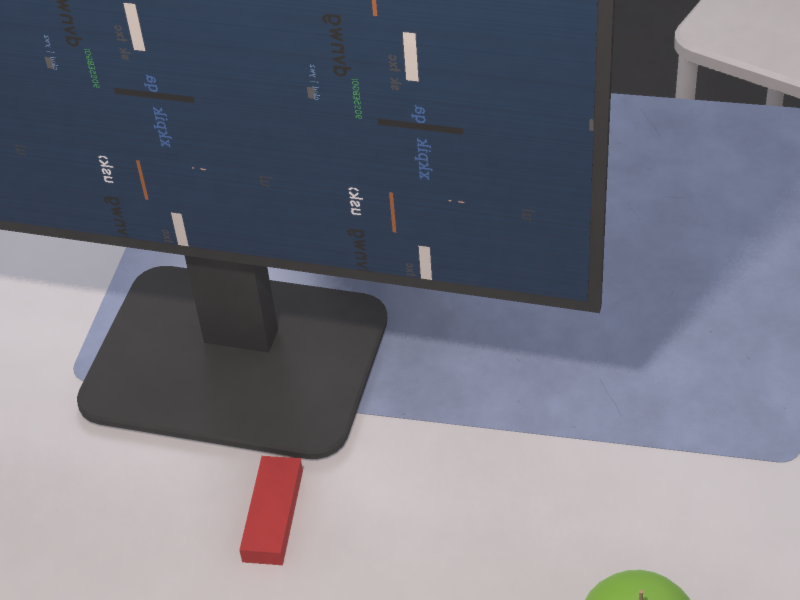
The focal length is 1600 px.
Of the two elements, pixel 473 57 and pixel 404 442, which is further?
pixel 404 442

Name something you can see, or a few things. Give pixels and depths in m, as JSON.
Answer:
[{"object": "block", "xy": [271, 510], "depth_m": 1.160}]

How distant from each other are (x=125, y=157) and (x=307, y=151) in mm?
141

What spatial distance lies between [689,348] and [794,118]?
30.0 cm

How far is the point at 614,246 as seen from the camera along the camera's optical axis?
134.5 centimetres

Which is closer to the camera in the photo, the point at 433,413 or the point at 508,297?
the point at 508,297

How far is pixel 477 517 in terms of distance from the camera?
1164 mm

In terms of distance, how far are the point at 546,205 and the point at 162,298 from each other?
39.3 cm

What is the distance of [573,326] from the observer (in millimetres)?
1285

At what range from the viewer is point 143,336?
1.293 metres

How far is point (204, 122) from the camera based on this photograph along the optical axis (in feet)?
3.580

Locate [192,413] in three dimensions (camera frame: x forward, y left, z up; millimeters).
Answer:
(1234, 160, -88)

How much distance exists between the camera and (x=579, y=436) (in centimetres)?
120.8

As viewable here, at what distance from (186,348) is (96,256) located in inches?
5.97

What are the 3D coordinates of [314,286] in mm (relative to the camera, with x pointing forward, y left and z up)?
(1320, 71, 11)

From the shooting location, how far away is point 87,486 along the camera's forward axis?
120.5 centimetres

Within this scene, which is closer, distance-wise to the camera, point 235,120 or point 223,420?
point 235,120

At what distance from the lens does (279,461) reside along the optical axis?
46.87 inches
